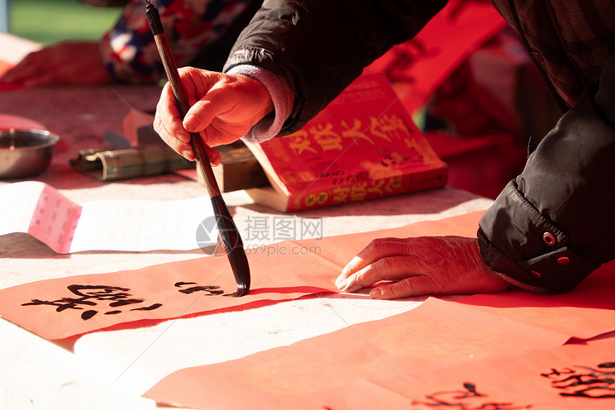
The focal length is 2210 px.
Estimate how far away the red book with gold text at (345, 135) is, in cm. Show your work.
Edges: (248, 194), (443, 161)
Actual size ≈ 23.8 cm
Apparent size = √((443 − 248)² + (194 − 161)²) = 198 px
Distance from the camera = focal length × actual size ÷ apparent size = 2210 × 23.8 ÷ 198 = 265.6 cm
